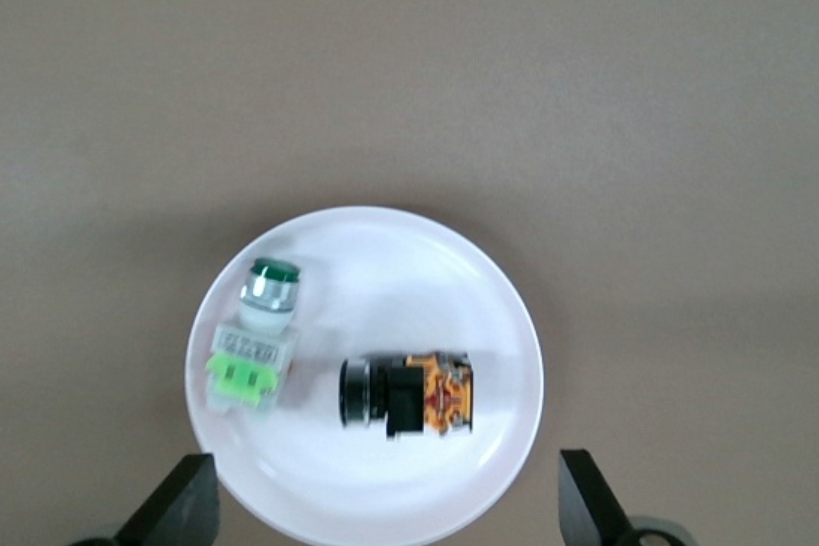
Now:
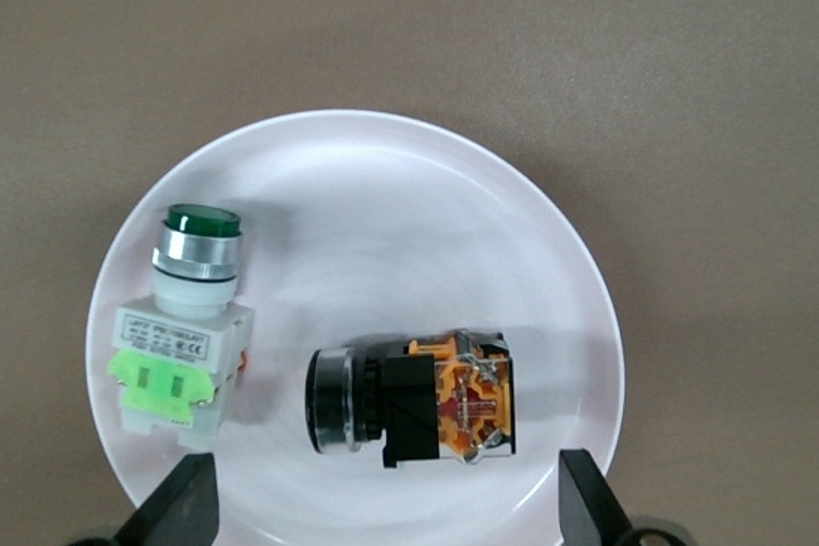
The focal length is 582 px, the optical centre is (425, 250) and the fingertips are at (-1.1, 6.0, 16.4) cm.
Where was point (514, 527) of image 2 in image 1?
[470, 484]
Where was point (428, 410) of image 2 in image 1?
[418, 402]
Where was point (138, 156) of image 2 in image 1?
[228, 221]
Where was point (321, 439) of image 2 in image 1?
[348, 418]
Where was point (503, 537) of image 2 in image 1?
[463, 491]
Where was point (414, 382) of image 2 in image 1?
[409, 384]
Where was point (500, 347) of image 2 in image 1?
[466, 363]
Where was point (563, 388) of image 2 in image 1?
[505, 392]
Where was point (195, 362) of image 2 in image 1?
[267, 364]
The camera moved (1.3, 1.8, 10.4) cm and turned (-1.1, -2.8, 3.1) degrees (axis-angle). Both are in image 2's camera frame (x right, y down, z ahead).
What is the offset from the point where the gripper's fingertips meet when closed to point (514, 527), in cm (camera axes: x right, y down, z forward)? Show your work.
Same point in image 1: (470, 484)
Lens distortion: small
Corrected for the turn = (470, 484) rotated by (1.1, 2.8, -3.1) degrees = (511, 469)
Parallax in y = 469 − 527 = -58 px
Pixels from centre = 469 − 250 = 219 px
Depth = (focal length × move down − pixels from centre × move ahead) / parallax = (582 × 1.8 − 219 × 10.4) / (-58) = (1047.6 − 2277.6) / (-58) = -1230 / (-58) = 21.2 cm
Right of the camera = (x − centre x) × depth / focal length = (514 − 425) × 21.2 / 582 = 3.2 cm
Down from the camera = (y − centre y) × depth / focal length = (527 − 250) × 21.2 / 582 = 10.1 cm
From the fingertips = (right, down, depth) − fingertips = (3.2, 10.1, 21.2) − (-1.1, 6.0, 16.4) = (4.3, 4.1, 4.8) cm
Between the fingers? no
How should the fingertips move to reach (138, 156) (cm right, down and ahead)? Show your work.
Same point in image 1: (228, 221)
Lens distortion: small
Corrected for the turn = (228, 221) rotated by (1.1, 2.8, -3.1) degrees = (257, 220)
Parallax in x = 257 − 138 = 119 px
Pixels from centre = 257 − 425 = -168 px
Depth = (focal length × move right − pixels from centre × move ahead) / parallax = (582 × 1.3 − (-168) × 10.4) / 119 = (756.6 − (-1747.2)) / 119 = 2503.8 / 119 = 21.0 cm
Right of the camera = (x − centre x) × depth / focal length = (138 − 425) × 21.0 / 582 = -10.4 cm
Down from the camera = (y − centre y) × depth / focal length = (156 − 250) × 21.0 / 582 = -3.4 cm
From the fingertips = (right, down, depth) − fingertips = (-10.4, -3.4, 21.0) − (-1.1, 6.0, 16.4) = (-9.3, -9.4, 4.6) cm
Between the fingers? no
